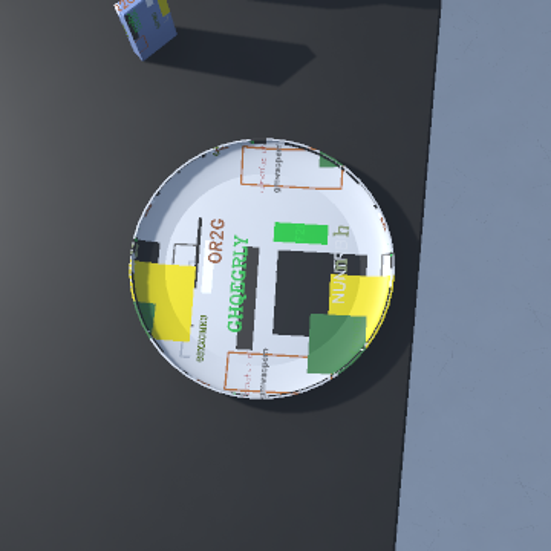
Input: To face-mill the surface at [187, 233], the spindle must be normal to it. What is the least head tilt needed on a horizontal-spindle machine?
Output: around 90°
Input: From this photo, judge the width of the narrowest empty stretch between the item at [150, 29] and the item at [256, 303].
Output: around 8.1 centimetres
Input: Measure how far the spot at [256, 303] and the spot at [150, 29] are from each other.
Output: around 18.9 centimetres
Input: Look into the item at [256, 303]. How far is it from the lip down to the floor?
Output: around 1.0 centimetres
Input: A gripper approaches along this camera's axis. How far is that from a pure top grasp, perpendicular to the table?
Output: around 10°
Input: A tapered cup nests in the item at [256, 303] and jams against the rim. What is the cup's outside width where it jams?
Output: around 16.6 centimetres
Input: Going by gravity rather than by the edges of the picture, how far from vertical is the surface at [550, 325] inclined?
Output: around 90°
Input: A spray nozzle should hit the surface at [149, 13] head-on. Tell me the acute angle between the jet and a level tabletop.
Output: around 0°
